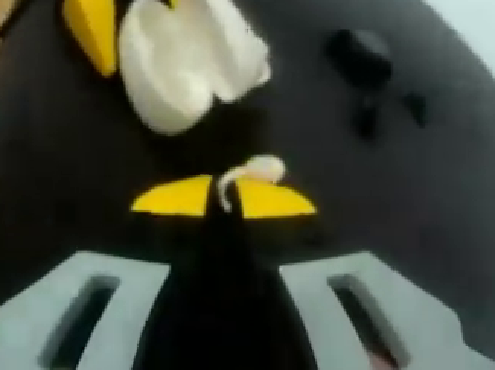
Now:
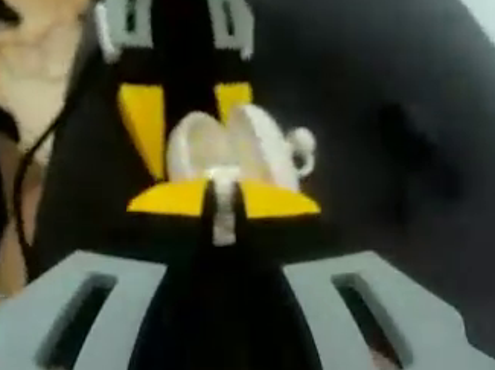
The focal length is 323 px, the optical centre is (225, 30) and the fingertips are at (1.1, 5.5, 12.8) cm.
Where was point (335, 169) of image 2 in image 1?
[292, 87]
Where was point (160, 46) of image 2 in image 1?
out of view
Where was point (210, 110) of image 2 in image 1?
out of view
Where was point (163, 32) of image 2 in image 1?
out of view
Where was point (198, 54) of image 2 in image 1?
out of view
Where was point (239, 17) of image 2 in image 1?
out of view
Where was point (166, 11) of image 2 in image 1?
out of view
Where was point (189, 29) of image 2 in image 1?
out of view
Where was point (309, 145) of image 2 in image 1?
[264, 51]
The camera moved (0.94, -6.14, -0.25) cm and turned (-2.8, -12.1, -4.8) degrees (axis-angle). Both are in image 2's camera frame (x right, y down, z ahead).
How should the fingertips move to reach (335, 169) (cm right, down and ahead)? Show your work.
In image 1: (292, 87)
Lens distortion: too large to triangulate
Depth by eye ≈ 19.1 cm
Right of the camera ≈ 7.3 cm
Down from the camera ≈ 9.2 cm
Offset = (right, down, depth) − fingertips = (7.3, 9.2, 19.1) − (1.1, 5.5, 12.8) = (6.2, 3.7, 6.3) cm
Would the fingertips close on that exact spot? no
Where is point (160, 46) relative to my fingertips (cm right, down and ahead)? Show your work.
In image 1: out of view, so can't triangulate
Depth by eye ≈ 16.9 cm
Right of the camera = (x − centre x) × depth / focal length = (160 − 225) × 16.9 / 323 = -3.4 cm
Down from the camera = (y − centre y) × depth / focal length = (46 − 30) × 16.9 / 323 = 0.8 cm
Offset = (right, down, depth) − fingertips = (-3.4, 0.8, 16.9) − (1.1, 5.5, 12.8) = (-4.5, -4.7, 4.1) cm
Would the fingertips close on that exact spot? no
